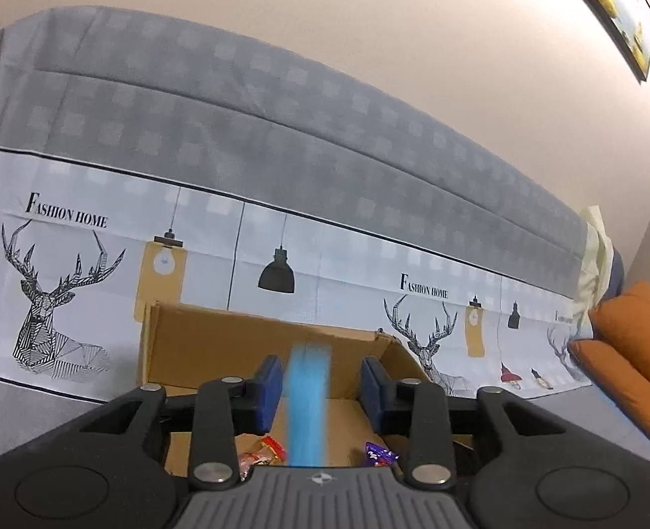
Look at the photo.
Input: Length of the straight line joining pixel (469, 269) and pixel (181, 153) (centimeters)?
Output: 60.1 cm
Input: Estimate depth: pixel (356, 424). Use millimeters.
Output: 411 mm
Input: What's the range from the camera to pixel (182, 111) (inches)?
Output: 18.5 in
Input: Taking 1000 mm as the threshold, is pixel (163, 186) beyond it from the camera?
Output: No
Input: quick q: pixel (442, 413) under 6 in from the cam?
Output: Yes
